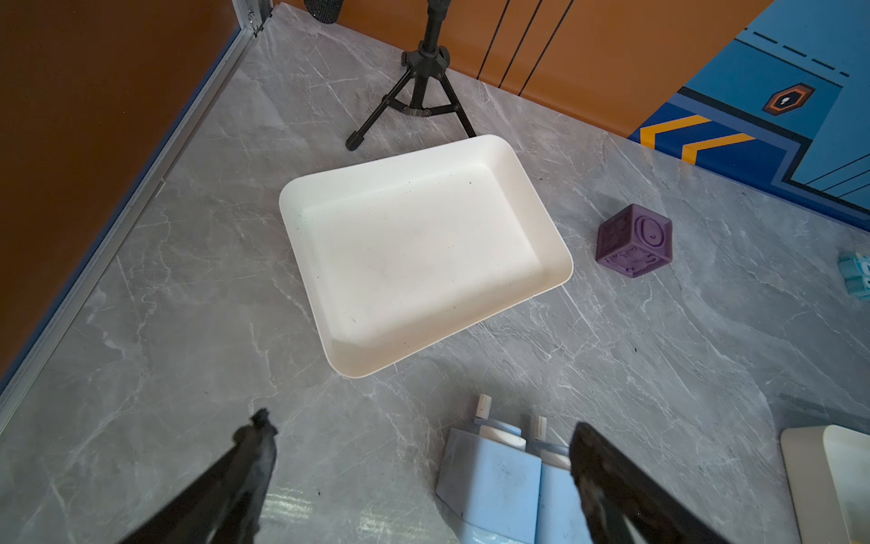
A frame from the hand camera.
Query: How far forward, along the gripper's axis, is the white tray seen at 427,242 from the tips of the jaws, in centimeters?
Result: 26.0cm
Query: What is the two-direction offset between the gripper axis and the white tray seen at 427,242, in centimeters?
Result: 0.1cm right; 4.5cm down
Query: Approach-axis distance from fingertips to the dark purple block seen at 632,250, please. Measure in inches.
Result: 10.4in
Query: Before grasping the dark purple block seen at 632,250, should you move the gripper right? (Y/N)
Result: Y
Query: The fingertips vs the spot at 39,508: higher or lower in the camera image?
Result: higher
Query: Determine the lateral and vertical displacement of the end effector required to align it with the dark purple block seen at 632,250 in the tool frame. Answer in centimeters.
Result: 24.1cm right; 5.5cm down
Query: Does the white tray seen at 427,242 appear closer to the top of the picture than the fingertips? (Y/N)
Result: Y
